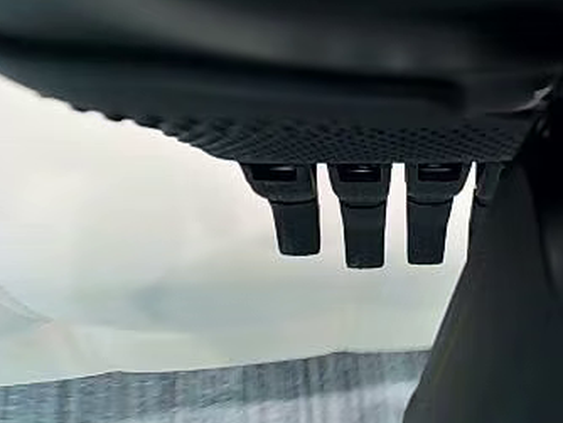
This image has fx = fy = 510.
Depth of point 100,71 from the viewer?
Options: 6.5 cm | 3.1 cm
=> 6.5 cm
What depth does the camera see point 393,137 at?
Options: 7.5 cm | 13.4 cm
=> 7.5 cm
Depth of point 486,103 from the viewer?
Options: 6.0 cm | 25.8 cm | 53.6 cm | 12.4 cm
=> 6.0 cm
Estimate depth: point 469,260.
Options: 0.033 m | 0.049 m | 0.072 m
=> 0.072 m
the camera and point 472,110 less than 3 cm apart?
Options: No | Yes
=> No
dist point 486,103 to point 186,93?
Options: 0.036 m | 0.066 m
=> 0.036 m
